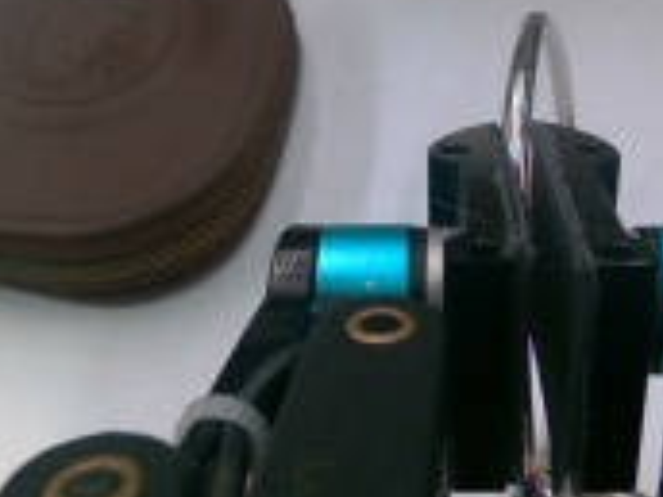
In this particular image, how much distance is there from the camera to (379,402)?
6.6 cm

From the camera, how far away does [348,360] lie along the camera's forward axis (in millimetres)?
71

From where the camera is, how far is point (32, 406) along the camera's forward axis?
18.7 centimetres

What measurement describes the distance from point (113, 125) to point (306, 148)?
0.163 ft

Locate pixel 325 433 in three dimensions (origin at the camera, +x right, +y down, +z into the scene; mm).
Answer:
(0, 13, 63)

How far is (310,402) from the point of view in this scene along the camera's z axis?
0.066m

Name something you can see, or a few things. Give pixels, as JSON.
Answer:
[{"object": "key ring", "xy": [537, 90]}]

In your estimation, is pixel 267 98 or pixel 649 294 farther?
pixel 267 98

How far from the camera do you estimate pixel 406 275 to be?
0.286 feet

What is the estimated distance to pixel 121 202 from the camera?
0.178 m

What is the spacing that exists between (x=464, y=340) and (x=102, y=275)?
117mm

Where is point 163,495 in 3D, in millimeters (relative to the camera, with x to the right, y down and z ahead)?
(-11, 17, 61)

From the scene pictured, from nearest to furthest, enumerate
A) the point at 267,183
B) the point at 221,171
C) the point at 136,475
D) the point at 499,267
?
the point at 136,475, the point at 499,267, the point at 221,171, the point at 267,183

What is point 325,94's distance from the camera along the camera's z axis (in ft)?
0.744

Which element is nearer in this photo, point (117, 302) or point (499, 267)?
point (499, 267)

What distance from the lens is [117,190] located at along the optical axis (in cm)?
18.0

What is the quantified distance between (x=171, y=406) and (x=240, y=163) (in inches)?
2.09

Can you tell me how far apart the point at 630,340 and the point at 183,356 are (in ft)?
0.417
